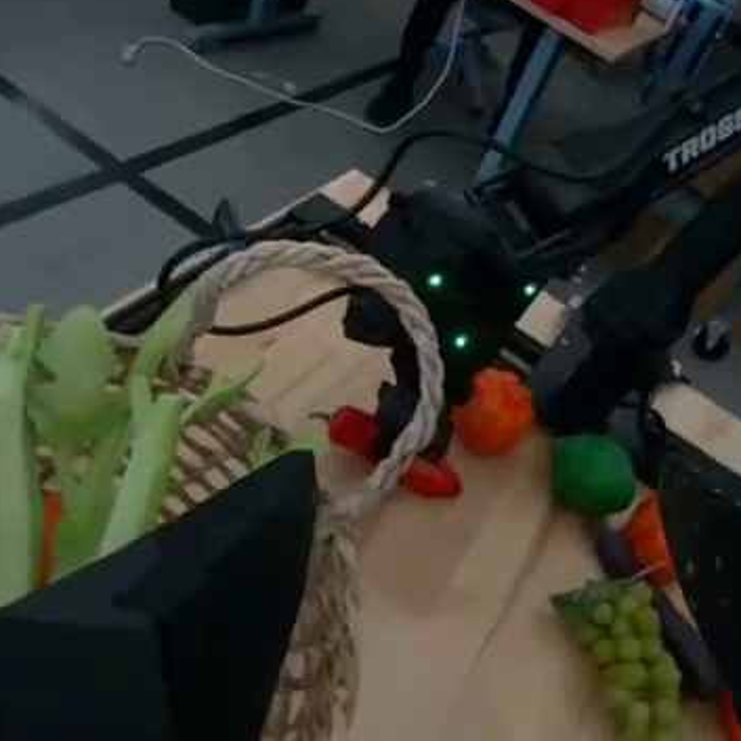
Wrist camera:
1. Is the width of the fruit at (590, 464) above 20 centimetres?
No.
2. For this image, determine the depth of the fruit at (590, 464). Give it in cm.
It's roughly 61.3 centimetres from the lens.
